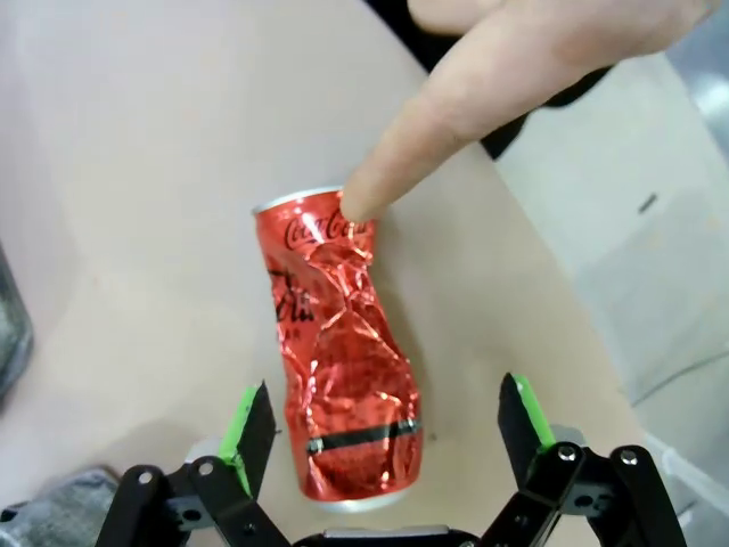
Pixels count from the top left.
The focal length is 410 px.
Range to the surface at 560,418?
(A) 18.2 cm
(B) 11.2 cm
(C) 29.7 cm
A
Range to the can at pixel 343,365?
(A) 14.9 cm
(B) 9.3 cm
A
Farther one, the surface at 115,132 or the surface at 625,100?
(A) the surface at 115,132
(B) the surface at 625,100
B
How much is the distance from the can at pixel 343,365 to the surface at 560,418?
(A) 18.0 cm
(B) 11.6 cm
B
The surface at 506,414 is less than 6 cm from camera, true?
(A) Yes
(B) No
B
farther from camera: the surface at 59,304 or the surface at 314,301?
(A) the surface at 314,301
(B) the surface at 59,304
B
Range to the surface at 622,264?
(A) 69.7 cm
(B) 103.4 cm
B
